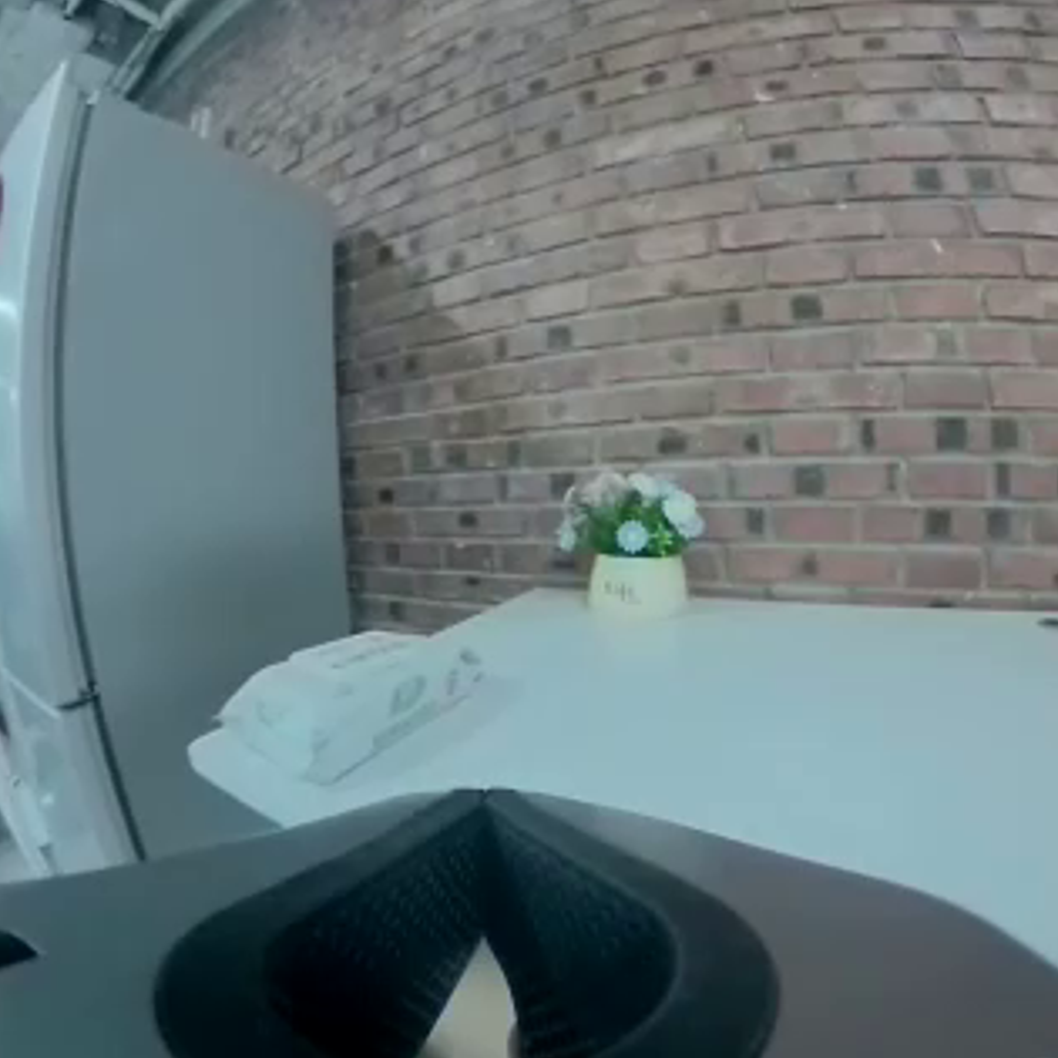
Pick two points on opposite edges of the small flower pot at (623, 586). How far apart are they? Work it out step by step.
Physical size ≈ 12.0 cm
Edges: (589, 586), (686, 591)
Size in pixels = √((686 - 589)² + (591 - 586)²) = 97 px
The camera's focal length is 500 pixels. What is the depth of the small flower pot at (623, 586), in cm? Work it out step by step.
Distance = focal length · physical size / size in pixels = 500 · 12.0 / 97 = 61.9 cm
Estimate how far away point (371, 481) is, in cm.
93.8
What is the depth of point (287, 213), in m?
0.726
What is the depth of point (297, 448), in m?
0.799
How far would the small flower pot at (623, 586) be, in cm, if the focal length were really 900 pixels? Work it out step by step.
Distance = focal length · physical size / size in pixels = 900 · 12.0 / 97 = 111.3 cm
